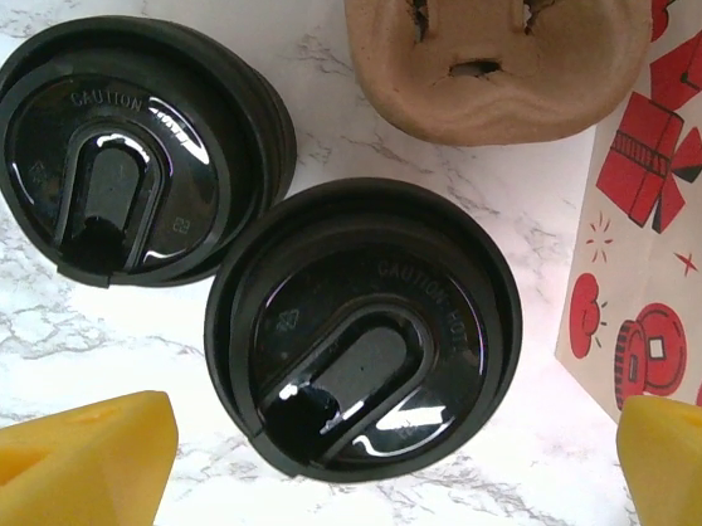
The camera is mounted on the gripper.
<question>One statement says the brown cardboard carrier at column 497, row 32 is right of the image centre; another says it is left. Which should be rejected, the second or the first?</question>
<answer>the second</answer>
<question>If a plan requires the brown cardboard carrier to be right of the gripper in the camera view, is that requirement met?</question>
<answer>yes</answer>
